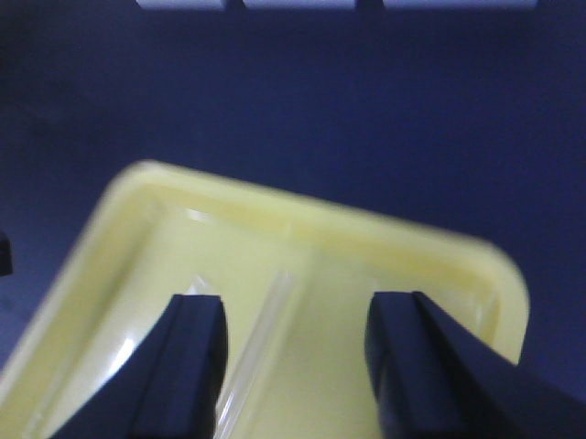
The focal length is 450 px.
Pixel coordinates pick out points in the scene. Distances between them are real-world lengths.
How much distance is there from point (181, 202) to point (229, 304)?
0.11 m

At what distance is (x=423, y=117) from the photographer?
0.35 meters

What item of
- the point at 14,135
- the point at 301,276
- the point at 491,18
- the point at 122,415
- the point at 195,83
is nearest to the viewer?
the point at 122,415

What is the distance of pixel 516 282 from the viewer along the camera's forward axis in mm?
249

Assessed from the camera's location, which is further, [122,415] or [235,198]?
[235,198]

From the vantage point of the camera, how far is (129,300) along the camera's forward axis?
0.37 m

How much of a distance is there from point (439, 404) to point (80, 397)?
1.132ft

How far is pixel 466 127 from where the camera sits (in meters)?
0.34

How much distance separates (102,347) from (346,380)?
0.648 ft

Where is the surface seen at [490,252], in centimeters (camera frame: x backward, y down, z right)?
(-25.9, 2.8, 11.2)

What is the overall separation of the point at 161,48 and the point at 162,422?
0.51 m

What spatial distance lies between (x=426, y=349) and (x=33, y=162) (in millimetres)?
518

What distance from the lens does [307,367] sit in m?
0.30

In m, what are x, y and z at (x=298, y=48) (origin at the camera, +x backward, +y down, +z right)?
(-0.436, -0.151, 0.006)

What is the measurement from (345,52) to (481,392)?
0.38 meters

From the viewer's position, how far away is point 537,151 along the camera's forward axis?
311 mm

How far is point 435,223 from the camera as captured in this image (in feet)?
1.01

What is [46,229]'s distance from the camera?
17.41 inches

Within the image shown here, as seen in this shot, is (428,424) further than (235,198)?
No

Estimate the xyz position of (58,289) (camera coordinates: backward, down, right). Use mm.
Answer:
(-358, 67, -184)

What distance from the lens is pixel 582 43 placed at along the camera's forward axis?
1.099 ft

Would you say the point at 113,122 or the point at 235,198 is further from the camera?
the point at 113,122

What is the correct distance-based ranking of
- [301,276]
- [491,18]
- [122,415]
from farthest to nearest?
[491,18], [301,276], [122,415]
